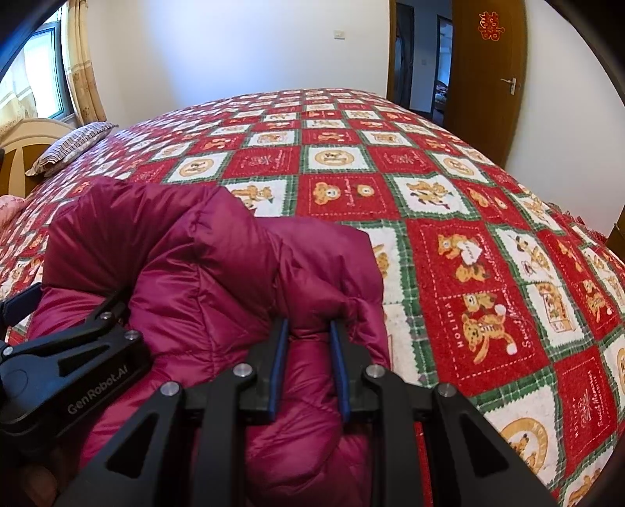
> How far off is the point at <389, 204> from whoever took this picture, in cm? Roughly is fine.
21 cm
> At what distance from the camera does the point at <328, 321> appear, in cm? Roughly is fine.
12 cm
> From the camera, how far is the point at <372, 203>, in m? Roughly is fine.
0.21 m
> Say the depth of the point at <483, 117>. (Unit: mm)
1382 mm
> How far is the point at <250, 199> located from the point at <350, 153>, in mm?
166 mm
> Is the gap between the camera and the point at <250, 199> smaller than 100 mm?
No
